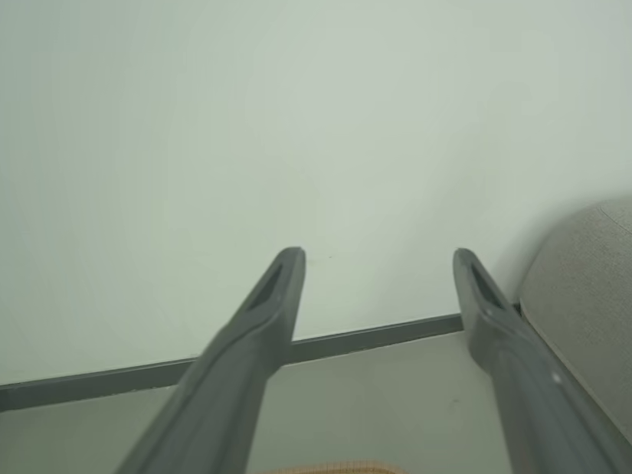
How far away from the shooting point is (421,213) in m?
0.523

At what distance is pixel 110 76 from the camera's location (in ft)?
1.200

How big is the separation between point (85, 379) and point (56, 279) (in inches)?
7.20

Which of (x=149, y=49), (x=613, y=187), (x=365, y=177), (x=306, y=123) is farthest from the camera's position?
(x=613, y=187)

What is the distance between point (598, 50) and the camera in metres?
0.423

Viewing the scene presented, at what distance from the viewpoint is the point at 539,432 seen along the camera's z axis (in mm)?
66

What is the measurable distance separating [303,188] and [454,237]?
0.260 m

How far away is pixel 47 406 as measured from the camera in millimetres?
576

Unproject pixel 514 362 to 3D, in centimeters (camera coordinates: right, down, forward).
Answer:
(4.7, 3.0, 8.2)

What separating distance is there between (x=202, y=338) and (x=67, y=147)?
30.8 cm

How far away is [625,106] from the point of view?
1.561ft

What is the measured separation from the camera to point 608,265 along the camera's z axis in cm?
44.2

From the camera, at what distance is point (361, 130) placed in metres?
0.437

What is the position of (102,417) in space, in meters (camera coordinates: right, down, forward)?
(-0.304, 0.260, 0.565)

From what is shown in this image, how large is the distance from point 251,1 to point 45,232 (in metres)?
0.324

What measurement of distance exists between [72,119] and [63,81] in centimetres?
3.5

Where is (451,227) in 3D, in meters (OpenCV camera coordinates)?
(0.210, -0.015, 0.552)

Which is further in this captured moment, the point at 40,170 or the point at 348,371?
the point at 348,371

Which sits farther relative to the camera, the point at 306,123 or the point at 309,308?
the point at 309,308

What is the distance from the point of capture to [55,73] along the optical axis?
0.358 meters

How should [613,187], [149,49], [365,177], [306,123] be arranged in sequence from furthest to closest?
1. [613,187]
2. [365,177]
3. [306,123]
4. [149,49]

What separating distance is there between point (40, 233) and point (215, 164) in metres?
0.201

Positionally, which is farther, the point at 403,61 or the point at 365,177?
the point at 365,177
